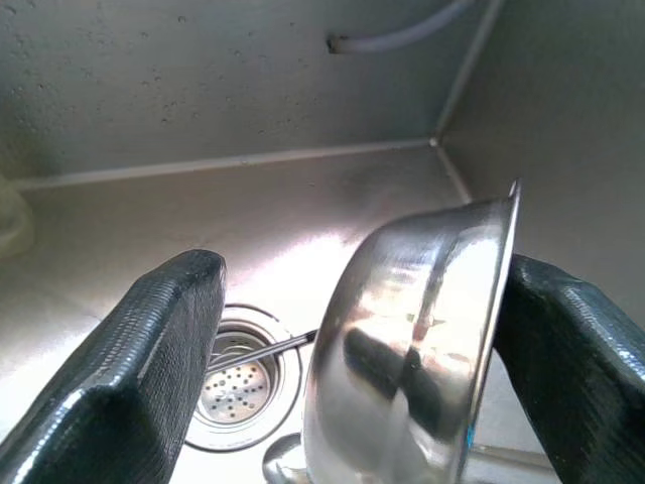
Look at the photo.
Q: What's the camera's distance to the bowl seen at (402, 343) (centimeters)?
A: 7.5 centimetres
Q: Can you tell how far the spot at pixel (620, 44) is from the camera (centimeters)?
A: 23.4 centimetres
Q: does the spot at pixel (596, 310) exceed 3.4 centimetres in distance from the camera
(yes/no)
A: yes
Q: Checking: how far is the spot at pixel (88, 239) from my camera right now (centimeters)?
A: 34.1 centimetres
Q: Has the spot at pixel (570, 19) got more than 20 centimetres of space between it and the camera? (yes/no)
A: yes
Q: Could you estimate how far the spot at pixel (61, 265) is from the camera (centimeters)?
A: 32.7 centimetres
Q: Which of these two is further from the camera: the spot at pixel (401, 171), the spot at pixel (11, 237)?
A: the spot at pixel (401, 171)
